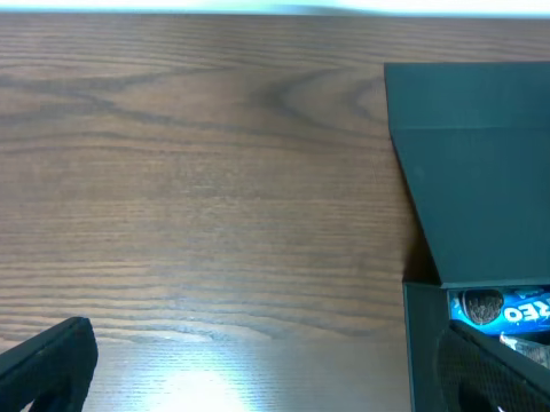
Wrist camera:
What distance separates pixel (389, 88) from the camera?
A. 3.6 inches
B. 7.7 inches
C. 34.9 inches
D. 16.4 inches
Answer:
D. 16.4 inches
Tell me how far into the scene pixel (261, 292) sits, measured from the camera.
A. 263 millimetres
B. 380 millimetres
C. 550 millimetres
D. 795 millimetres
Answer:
B. 380 millimetres
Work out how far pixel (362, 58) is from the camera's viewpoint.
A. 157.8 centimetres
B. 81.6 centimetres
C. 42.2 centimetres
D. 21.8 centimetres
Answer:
C. 42.2 centimetres
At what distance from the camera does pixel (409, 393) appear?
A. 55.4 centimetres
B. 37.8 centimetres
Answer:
B. 37.8 centimetres
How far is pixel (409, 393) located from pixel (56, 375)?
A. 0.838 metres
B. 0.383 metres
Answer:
B. 0.383 metres
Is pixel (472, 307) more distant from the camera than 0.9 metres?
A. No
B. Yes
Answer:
A. No
